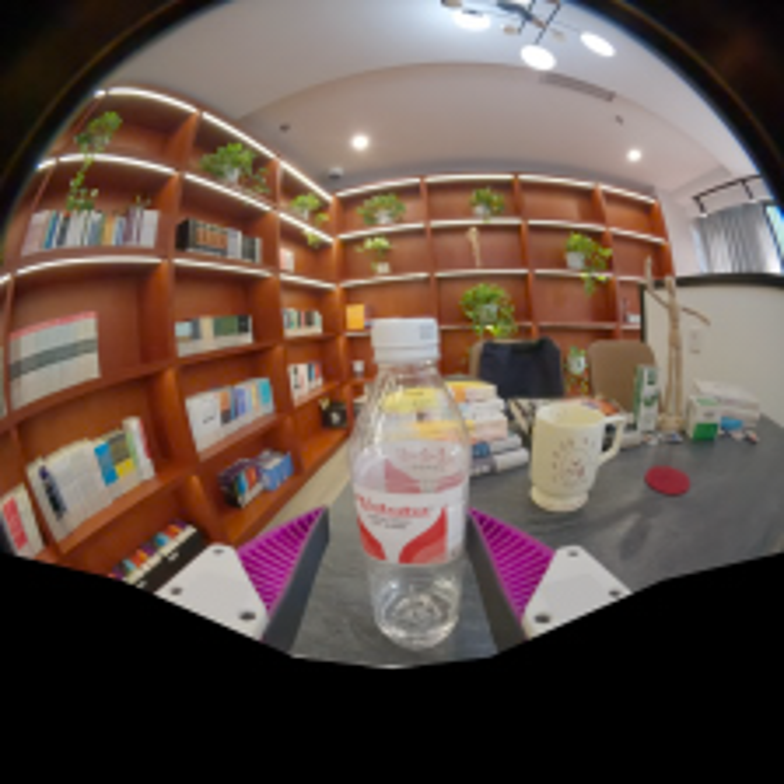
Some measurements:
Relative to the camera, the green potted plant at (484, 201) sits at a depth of 204.5 centimeters.
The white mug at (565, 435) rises 11.2 centimeters from the work surface.
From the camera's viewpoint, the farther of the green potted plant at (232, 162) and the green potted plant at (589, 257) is the green potted plant at (589, 257).
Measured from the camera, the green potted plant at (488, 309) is 219.6 centimeters away.
